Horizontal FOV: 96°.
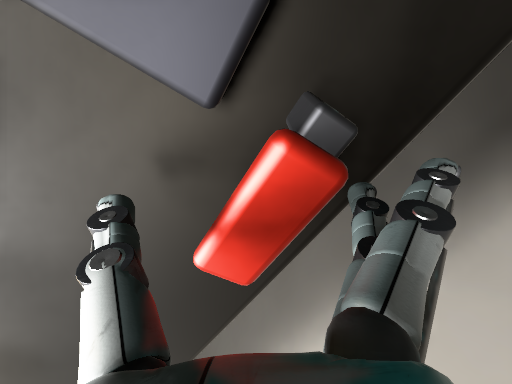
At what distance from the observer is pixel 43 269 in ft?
0.661

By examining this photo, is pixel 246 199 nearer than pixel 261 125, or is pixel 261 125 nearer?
pixel 246 199

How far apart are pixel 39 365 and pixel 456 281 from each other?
560mm

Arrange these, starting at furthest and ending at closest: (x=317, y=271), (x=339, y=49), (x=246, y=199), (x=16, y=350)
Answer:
(x=317, y=271) > (x=16, y=350) > (x=339, y=49) > (x=246, y=199)

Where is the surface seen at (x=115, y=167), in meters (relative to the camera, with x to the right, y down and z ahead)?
(-0.092, -0.016, 0.150)

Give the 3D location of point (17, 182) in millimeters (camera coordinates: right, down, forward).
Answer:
(-161, -6, 155)

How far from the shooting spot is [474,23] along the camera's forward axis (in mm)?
111

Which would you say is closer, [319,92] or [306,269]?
[319,92]

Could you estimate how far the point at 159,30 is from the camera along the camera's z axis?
0.097 metres

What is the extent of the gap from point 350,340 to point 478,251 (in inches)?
15.04

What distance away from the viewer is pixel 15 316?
0.240 metres

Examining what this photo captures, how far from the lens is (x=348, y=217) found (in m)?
0.544

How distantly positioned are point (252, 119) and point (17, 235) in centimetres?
20.6

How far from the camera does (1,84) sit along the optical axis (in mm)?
123

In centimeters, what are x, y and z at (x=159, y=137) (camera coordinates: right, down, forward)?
(-5.9, -3.3, 14.0)

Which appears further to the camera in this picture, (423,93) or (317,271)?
(317,271)

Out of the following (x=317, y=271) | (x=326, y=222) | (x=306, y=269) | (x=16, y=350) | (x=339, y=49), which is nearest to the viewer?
(x=339, y=49)

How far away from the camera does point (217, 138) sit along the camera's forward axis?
14.0 cm

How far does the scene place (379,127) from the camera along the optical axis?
5.42 inches

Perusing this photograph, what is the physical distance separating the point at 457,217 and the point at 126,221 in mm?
429

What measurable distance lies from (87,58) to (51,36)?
0.017m

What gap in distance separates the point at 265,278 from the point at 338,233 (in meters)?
0.388

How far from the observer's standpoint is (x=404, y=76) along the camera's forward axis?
12.3cm
